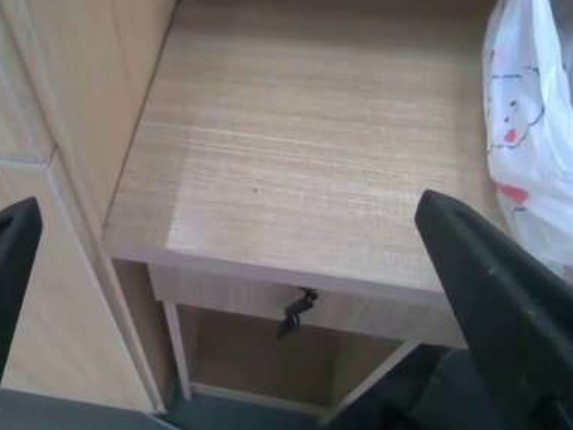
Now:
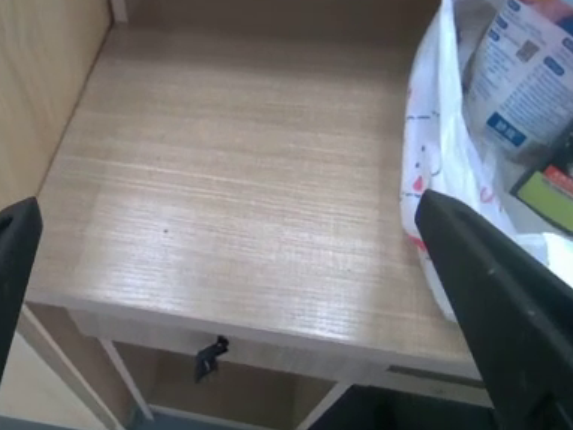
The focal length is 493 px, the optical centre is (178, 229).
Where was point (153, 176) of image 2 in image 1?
[236, 140]
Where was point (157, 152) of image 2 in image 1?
[238, 118]
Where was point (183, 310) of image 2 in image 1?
[278, 263]
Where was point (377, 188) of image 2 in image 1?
[455, 150]
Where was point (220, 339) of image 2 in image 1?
[309, 293]
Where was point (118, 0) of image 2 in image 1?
out of view
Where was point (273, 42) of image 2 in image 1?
[339, 15]
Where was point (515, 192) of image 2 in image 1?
out of view
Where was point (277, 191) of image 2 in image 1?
[358, 153]
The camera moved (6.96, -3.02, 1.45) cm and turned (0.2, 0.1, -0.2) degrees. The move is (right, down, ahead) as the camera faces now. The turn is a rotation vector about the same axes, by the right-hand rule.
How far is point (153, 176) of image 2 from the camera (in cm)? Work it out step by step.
Same point in image 1: (236, 140)
Lens distortion: small
Corrected for the turn = (236, 140) rotated by (-0.2, -0.1, 0.2) degrees = (235, 142)
Disparity in x = 235 − 153 = 82 px
Pixels from centre = 235 − 178 = 57 px
Depth = (focal length × move right − pixels from centre × move ahead) / disparity = (493 × 6.96 − 57 × 1.45) / 82 = (3431.28 − 82.65) / 82 = 3348.63 / 82 = 40.8 cm
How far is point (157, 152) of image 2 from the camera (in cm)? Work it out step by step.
Same point in image 1: (238, 118)
Lens distortion: small
Corrected for the turn = (238, 118) rotated by (-0.2, -0.1, 0.2) degrees = (237, 120)
Disparity in x = 237 − 157 = 80 px
Pixels from centre = 237 − 178 = 59 px
Depth = (focal length × move right − pixels from centre × move ahead) / disparity = (493 × 6.96 − 59 × 1.45) / 80 = (3431.28 − 85.55) / 80 = 3345.73 / 80 = 41.8 cm
